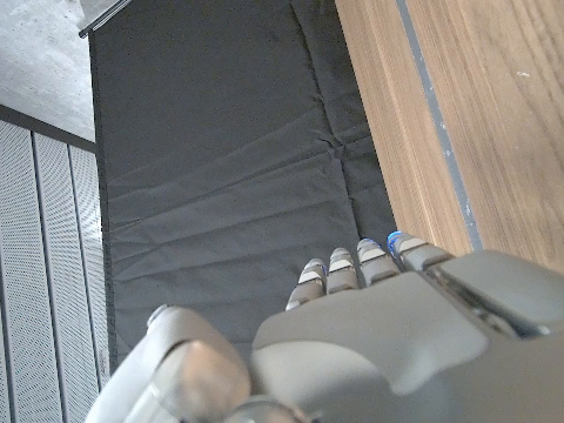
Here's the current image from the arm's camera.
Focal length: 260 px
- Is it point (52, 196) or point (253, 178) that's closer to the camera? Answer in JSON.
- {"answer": "point (253, 178)"}
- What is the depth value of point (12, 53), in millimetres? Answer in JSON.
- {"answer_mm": 1007}
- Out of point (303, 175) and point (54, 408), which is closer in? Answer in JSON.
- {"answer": "point (303, 175)"}
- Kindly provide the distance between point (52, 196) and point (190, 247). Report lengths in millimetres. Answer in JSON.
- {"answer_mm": 1174}
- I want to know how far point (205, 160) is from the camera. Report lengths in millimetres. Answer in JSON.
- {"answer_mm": 753}
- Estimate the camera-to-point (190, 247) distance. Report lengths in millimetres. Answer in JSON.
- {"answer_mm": 733}
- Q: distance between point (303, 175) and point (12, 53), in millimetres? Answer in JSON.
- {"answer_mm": 1271}
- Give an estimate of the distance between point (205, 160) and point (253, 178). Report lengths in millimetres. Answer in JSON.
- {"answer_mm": 165}
